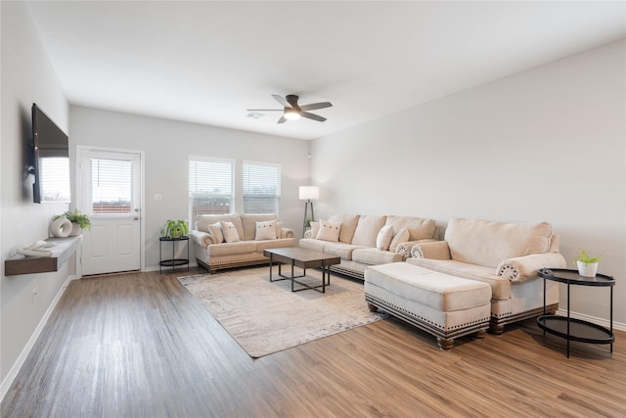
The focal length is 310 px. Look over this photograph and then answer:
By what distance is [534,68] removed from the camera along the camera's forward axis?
11.6 ft

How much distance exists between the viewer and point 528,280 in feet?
9.50

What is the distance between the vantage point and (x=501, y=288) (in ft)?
9.27

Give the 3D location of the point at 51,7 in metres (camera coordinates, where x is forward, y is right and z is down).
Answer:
(2.47, -2.11, -1.62)

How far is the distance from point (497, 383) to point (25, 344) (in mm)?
3585

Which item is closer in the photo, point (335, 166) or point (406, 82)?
point (406, 82)

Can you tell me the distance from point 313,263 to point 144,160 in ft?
12.2

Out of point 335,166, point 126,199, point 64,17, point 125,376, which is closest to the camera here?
point 125,376

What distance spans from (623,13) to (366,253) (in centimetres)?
354

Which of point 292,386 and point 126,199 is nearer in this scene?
point 292,386

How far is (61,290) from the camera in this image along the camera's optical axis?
4.10m

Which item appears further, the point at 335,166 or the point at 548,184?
the point at 335,166

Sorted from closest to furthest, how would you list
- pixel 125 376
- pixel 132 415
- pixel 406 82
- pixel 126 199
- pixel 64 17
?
pixel 132 415 < pixel 125 376 < pixel 64 17 < pixel 406 82 < pixel 126 199

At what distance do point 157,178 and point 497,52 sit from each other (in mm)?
5452

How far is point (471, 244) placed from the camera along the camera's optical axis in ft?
12.3

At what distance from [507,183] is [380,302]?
87.8 inches

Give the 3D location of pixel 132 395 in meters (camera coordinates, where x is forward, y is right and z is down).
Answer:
(1.96, -1.15, 1.19)

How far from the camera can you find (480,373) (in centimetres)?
224

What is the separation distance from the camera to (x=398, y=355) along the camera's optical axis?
250 cm

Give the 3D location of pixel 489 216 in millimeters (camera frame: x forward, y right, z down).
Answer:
(4012, 2314, 103)

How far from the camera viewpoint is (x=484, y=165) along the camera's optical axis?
408 cm

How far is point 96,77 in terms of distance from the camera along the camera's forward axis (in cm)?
382

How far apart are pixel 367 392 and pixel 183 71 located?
12.4ft
